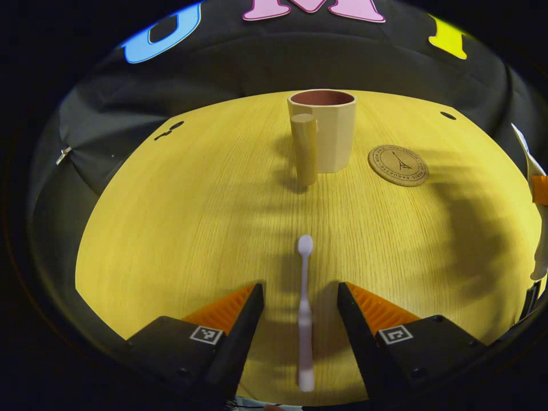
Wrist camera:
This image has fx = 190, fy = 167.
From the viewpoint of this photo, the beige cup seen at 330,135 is 17.7 centimeters away.
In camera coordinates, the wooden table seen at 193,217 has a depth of 22.8 centimeters.
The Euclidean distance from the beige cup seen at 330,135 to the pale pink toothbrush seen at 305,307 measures 19.5 centimeters.
